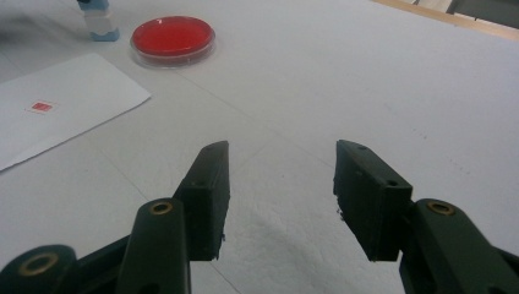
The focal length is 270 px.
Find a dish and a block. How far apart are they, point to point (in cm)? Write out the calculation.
Dish: at (173, 36), depth ≈ 25.7 cm
Block: at (98, 21), depth ≈ 25.6 cm
Gap in the image plane ≈ 7.4 cm
Depth gap = 25.7 − 25.6 = 0.1 cm
Distance = √(gap in the image plane² + depth gap²) = √(7.4² + 0.1²) = 7.4 cm
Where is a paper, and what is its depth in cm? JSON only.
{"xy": [55, 104], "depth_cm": 20.4}
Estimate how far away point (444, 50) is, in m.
0.279
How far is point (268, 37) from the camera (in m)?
0.288
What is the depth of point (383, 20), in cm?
32.6
